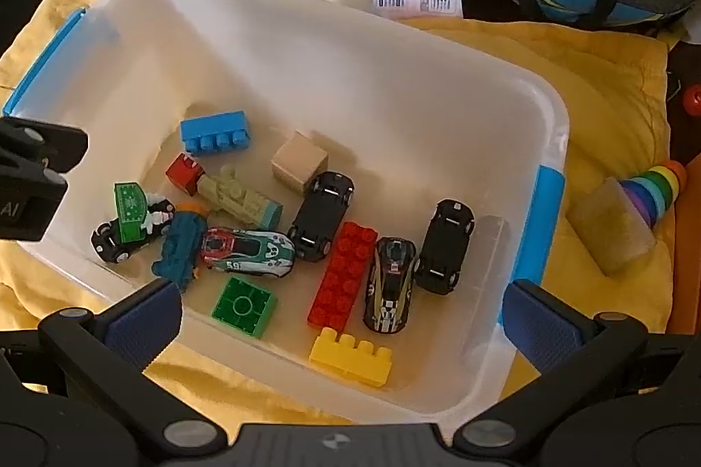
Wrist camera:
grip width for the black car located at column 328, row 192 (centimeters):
2.9
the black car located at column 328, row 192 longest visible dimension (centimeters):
6.5
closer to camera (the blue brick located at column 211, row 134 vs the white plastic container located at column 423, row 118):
white plastic container
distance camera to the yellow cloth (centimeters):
39.7
